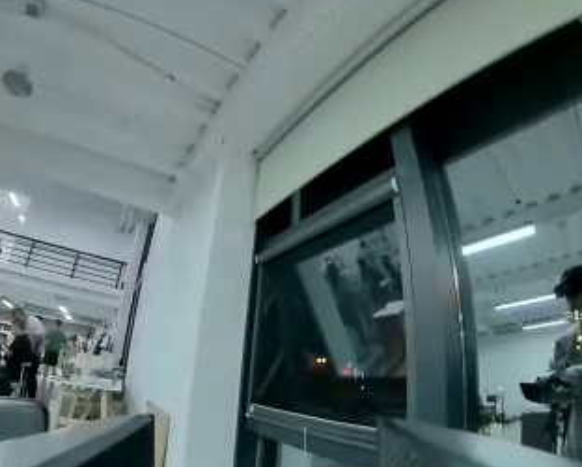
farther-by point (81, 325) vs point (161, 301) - 3.77 meters
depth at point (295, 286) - 1.21 meters
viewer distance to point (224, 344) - 1.20 meters
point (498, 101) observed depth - 0.89 meters
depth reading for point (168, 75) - 1.55 meters
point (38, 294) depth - 5.26 meters
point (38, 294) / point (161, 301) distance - 6.25 meters
